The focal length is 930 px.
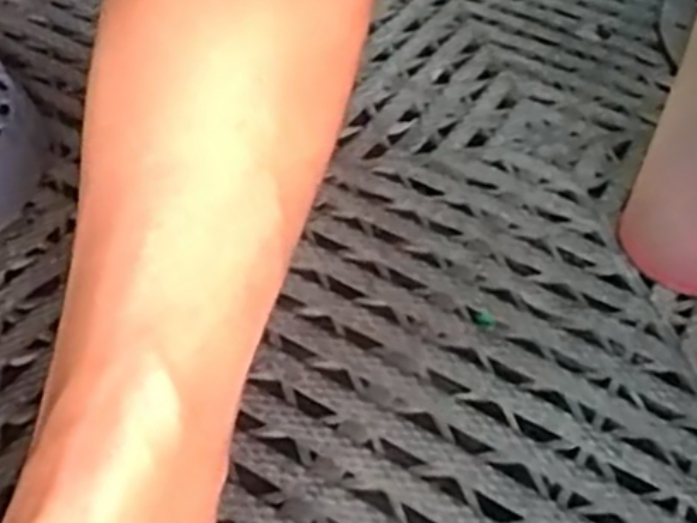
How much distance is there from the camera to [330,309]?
373 millimetres

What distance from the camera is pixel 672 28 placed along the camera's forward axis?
530 millimetres

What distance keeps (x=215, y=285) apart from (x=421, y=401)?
129 millimetres

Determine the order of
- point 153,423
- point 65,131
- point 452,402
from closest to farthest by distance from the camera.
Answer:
point 153,423 < point 452,402 < point 65,131

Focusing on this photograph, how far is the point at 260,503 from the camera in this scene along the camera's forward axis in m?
0.311

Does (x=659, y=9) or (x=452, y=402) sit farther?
(x=659, y=9)

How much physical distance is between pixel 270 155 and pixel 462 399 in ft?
0.464

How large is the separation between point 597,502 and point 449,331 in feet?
0.271

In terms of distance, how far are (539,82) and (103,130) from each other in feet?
0.965

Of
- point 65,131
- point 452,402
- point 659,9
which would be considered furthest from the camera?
point 659,9

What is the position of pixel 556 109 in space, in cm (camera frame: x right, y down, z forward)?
(10.6, -7.8, 47.4)

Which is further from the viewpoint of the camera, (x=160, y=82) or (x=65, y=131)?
(x=65, y=131)

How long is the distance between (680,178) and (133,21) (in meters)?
0.236

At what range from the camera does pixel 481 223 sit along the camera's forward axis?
410 millimetres

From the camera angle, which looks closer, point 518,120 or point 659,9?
point 518,120

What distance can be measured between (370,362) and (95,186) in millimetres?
139

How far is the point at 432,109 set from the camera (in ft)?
1.536

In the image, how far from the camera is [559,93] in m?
0.485

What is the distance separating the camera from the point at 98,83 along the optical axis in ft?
0.866

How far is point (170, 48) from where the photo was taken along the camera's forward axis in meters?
0.244

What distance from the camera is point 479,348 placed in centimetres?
36.4

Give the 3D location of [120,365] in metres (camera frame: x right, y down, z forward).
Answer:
(-0.056, 0.025, 0.232)

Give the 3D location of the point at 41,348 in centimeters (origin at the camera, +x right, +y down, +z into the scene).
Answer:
(-11.5, 3.2, 35.2)
